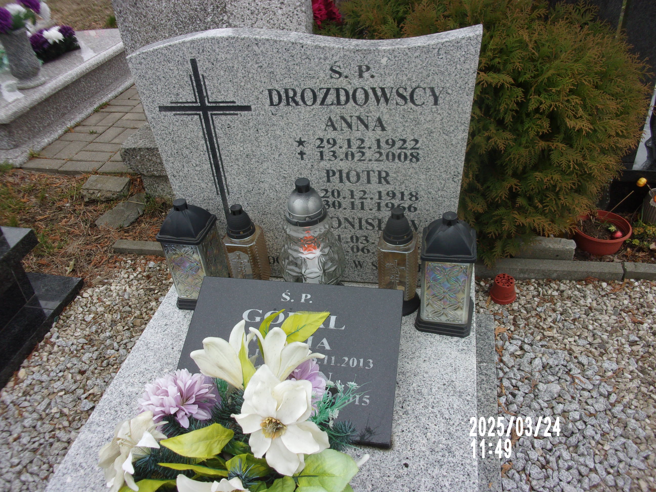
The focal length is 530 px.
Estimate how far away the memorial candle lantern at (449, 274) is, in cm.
127.2
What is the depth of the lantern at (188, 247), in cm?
144.8
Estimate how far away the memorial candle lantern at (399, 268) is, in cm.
136.1
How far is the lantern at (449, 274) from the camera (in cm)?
127.2
